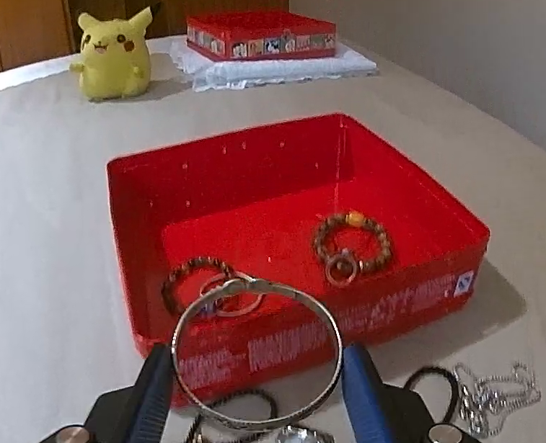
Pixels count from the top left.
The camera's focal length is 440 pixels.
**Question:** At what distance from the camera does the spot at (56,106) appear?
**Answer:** 71.6cm

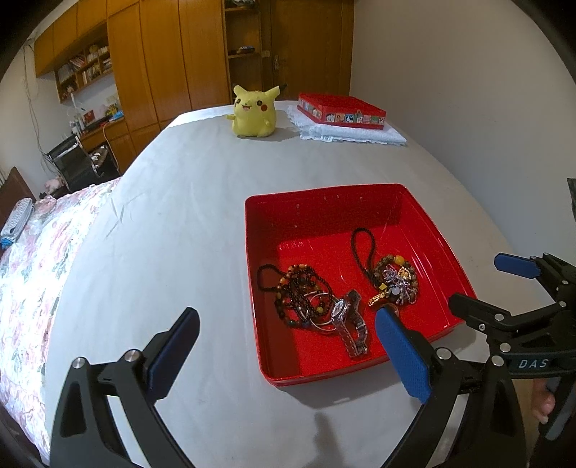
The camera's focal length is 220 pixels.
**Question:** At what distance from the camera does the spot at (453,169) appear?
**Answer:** 94.6cm

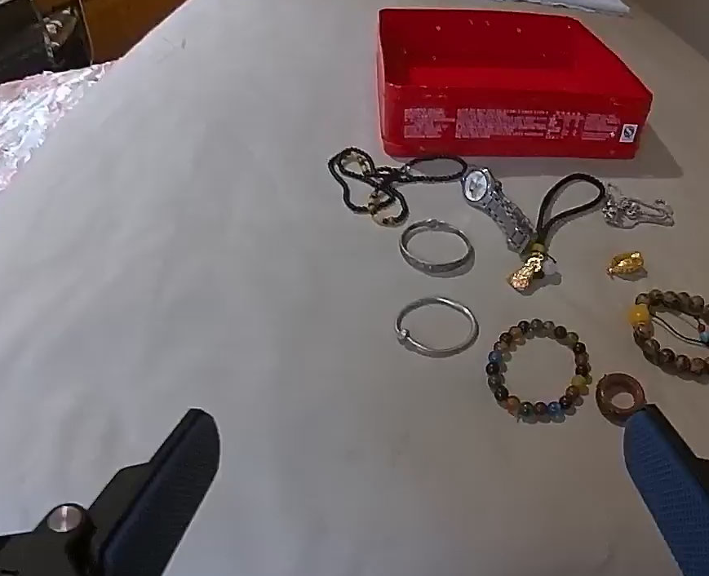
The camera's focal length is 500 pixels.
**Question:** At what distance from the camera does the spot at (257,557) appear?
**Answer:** 21.2cm

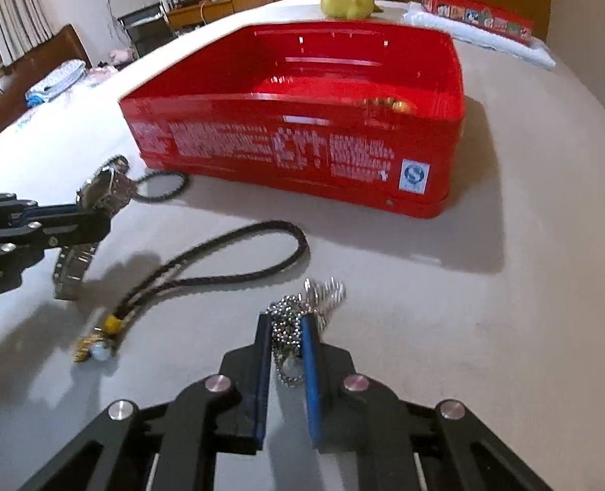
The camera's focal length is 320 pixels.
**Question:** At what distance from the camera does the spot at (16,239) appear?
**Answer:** 10.0cm

